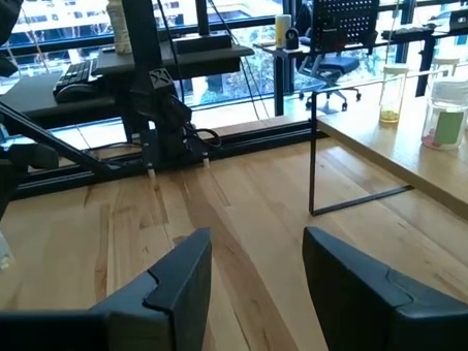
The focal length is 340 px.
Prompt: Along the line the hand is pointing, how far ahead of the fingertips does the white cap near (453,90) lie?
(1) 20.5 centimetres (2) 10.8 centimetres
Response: 1

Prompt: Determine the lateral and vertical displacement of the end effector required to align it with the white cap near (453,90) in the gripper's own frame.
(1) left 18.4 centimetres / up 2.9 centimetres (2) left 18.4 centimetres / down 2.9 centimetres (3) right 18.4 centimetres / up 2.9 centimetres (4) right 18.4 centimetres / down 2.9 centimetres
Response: 3

